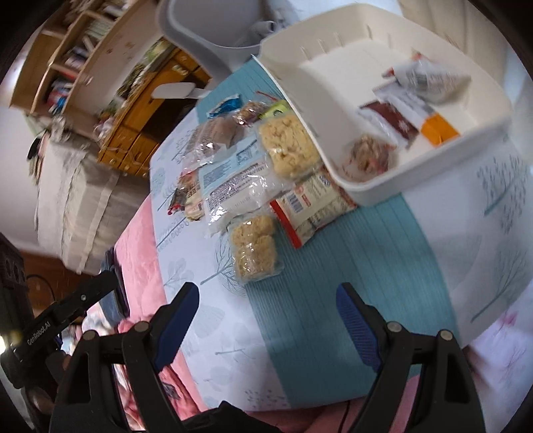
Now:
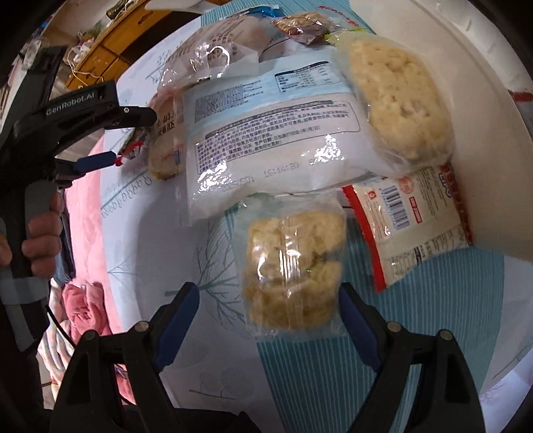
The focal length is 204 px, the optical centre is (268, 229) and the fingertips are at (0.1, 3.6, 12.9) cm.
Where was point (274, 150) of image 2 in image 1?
[237, 194]
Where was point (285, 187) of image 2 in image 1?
[247, 209]
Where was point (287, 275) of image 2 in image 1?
[248, 246]
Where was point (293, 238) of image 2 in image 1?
[247, 229]
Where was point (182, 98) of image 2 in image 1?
[196, 175]
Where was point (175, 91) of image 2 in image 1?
[192, 172]
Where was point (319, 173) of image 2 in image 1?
[258, 199]
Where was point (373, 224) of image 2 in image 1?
[287, 215]
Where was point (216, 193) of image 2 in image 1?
[218, 220]
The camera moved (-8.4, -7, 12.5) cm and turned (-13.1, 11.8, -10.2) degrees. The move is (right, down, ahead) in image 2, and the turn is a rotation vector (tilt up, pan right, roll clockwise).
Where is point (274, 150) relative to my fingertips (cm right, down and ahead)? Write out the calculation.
Match in image 1: (237, 194)
Lens distortion: small
Without the rotation = (237, 194) rotated by (13.1, -11.8, 10.2) degrees = (200, 130)
Disparity in x = 200 - 274 = -74 px
Pixels from centre = 200 - 268 = -68 px
Depth = (focal length * move right - pixels from centre * move ahead) / disparity = (204 * (-8.4) - (-68) * 12.5) / (-74) = (-1713.6 - (-850)) / (-74) = -863.6 / (-74) = 11.7 cm
Right of the camera: about 0.4 cm
Down from the camera: about -4.8 cm
Offset = (right, down, depth) - fingertips = (0.4, -4.8, 11.7) - (0.1, 3.6, 12.9) = (0.3, -8.4, -1.2) cm
Between the fingers? no
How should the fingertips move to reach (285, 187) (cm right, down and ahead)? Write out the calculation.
Match in image 1: (247, 209)
Lens distortion: small
Without the rotation = (247, 209) rotated by (13.1, -11.8, 10.2) degrees = (209, 150)
Disparity in x = 209 - 285 = -76 px
Pixels from centre = 209 - 268 = -59 px
Depth = (focal length * move right - pixels from centre * move ahead) / disparity = (204 * (-8.4) - (-59) * 12.5) / (-76) = (-1713.6 - (-737.5)) / (-76) = -976.1 / (-76) = 12.8 cm
Right of the camera = (x - centre x) * depth / focal length = (285 - 268) * 12.8 / 204 = 1.1 cm
Down from the camera = (y - centre y) * depth / focal length = (187 - 229) * 12.8 / 204 = -2.6 cm
Offset = (right, down, depth) - fingertips = (1.1, -2.6, 12.8) - (0.1, 3.6, 12.9) = (1.0, -6.2, -0.1) cm
Between the fingers? no
